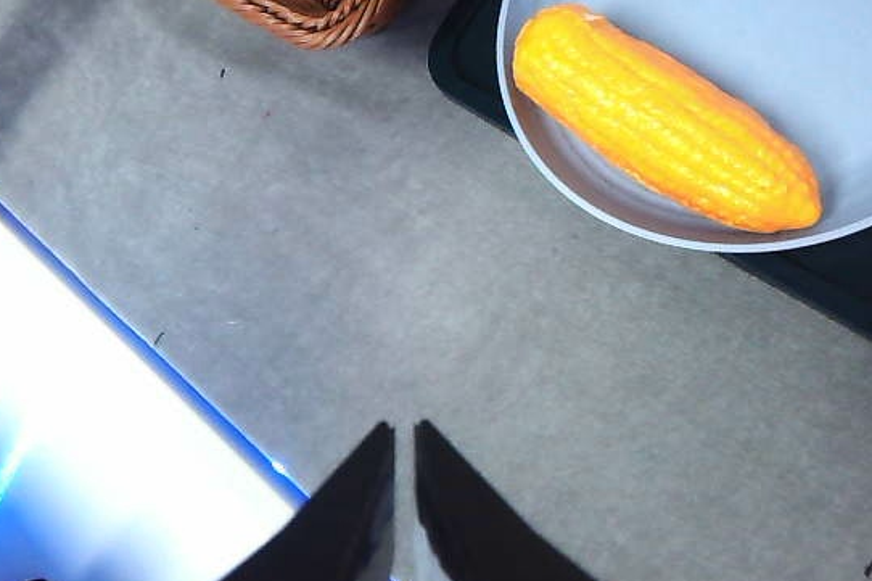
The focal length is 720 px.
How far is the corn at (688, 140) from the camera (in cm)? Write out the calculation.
Actual size ≈ 13.4 cm
Edges: (521, 34), (816, 221)
Size in the image = √((816 − 521)² + (221 − 34)²) = 349 px
Distance = focal length × actual size ÷ size in the image = 720 × 13.4 ÷ 349 = 27.6 cm
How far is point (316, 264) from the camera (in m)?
0.380
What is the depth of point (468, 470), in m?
0.100
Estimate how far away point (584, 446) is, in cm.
31.0
